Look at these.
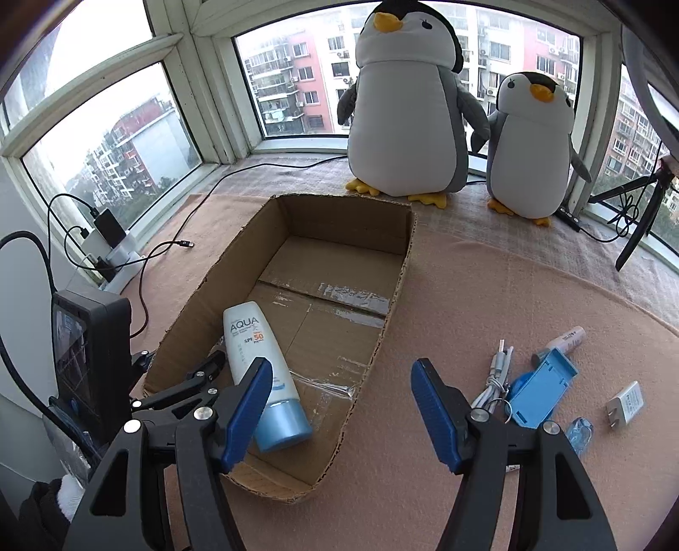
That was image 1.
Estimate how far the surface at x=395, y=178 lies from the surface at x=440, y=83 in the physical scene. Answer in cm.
14.7 cm
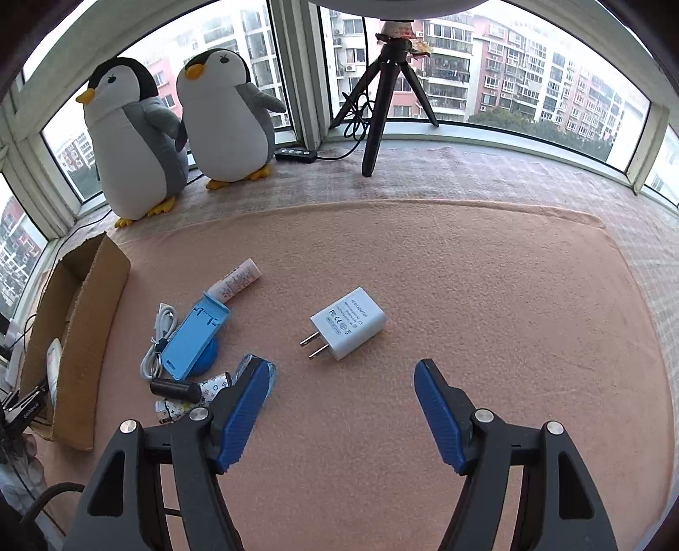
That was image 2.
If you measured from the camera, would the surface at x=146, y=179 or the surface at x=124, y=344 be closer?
the surface at x=124, y=344
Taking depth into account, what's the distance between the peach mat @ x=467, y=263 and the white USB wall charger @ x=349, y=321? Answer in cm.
13.4 cm
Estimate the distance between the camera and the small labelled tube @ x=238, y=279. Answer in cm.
22.4 cm
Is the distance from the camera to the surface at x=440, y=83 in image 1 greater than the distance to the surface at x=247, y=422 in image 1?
yes
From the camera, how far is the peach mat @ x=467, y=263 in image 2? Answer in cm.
23.3 cm
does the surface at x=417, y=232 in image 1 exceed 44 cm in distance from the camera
no
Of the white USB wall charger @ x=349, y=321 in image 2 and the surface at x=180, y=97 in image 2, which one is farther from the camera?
the surface at x=180, y=97 in image 2
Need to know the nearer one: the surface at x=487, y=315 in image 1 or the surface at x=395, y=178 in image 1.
the surface at x=487, y=315 in image 1
